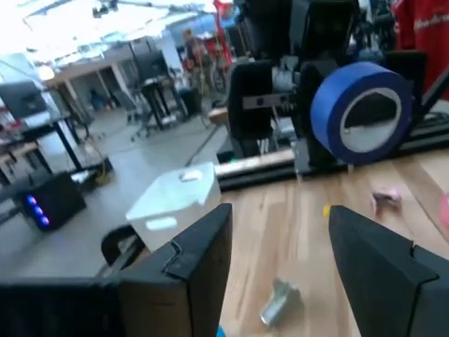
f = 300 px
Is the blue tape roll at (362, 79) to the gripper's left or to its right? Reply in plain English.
The blue tape roll at (362, 79) is positioned to the gripper's right.

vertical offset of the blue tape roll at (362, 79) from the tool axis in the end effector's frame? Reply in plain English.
For the arm to point straight at the blue tape roll at (362, 79), its up/down shift in the gripper's own frame is 4.6 centimeters up.

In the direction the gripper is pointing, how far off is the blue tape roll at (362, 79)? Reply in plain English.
The approach depth from the fingertips to the blue tape roll at (362, 79) is about 8.6 centimeters.

